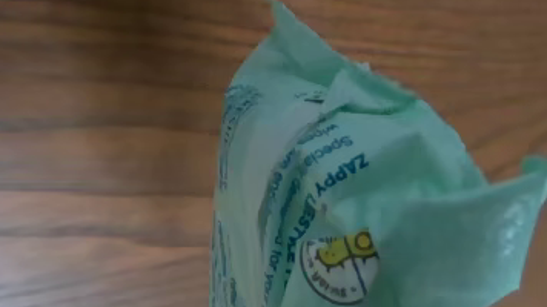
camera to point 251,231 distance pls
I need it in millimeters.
86 mm
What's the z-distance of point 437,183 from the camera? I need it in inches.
3.2 in
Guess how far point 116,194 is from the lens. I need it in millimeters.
176 mm
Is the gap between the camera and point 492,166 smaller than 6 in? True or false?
false
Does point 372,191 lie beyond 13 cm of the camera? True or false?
false
